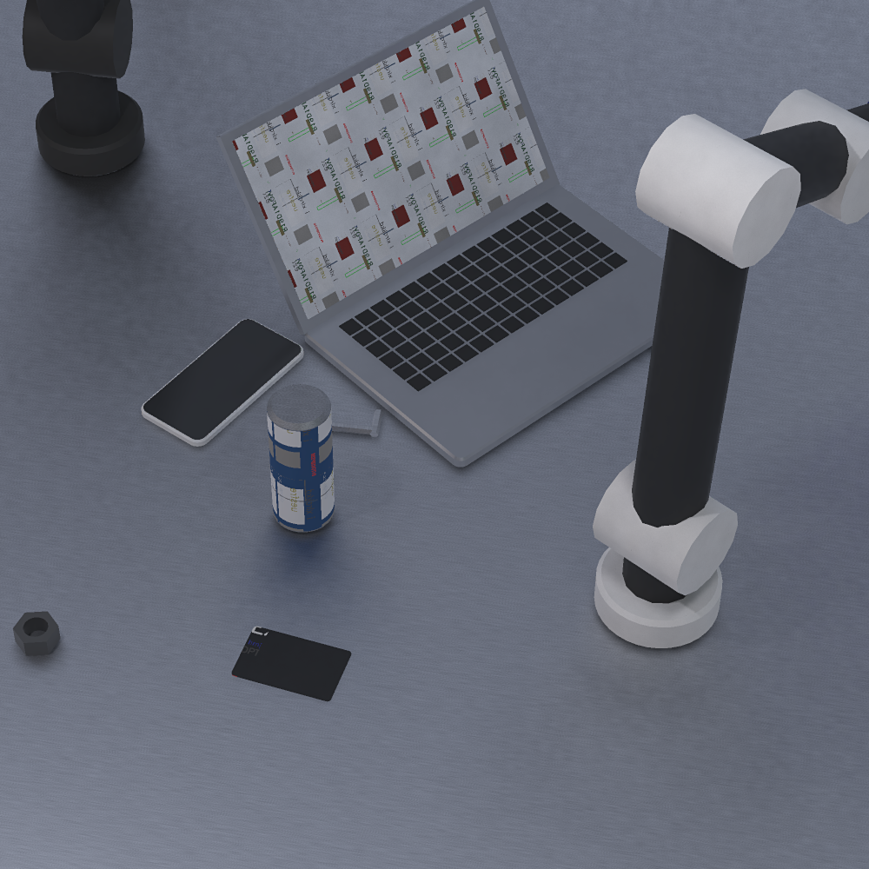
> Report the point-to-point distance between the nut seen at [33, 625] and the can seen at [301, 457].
0.26 m
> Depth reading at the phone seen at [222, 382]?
2.20 m
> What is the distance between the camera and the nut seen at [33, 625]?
2.00 m
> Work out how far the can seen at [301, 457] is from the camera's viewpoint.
2.01 m
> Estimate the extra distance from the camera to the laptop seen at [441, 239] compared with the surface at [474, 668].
0.33 m
